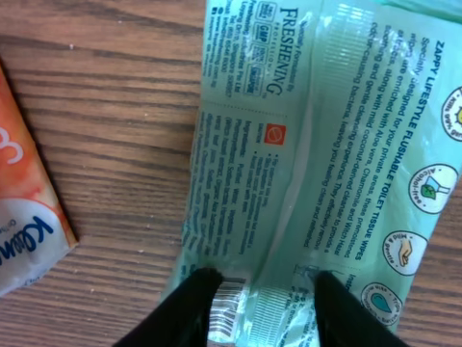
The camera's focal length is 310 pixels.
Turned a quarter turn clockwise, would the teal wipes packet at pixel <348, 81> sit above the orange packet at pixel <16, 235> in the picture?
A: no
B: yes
A
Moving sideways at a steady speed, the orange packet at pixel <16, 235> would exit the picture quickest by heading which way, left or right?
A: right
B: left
B
